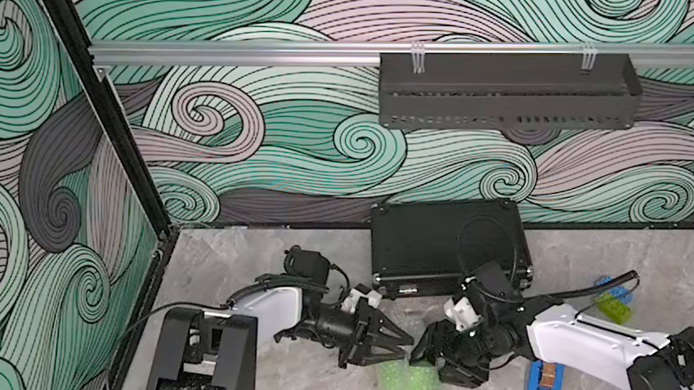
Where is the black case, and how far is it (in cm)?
(450, 260), 81.6 cm
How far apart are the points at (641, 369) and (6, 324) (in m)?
0.820
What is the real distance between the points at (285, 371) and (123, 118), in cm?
54.8
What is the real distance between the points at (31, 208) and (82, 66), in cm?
26.8
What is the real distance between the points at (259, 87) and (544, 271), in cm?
62.7
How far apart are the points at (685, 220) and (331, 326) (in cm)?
83.4
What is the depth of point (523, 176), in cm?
120.0
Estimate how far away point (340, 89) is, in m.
1.043
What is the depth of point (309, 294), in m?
0.816
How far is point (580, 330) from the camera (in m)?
0.666
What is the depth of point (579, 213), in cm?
126.0
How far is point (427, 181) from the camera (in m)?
1.207
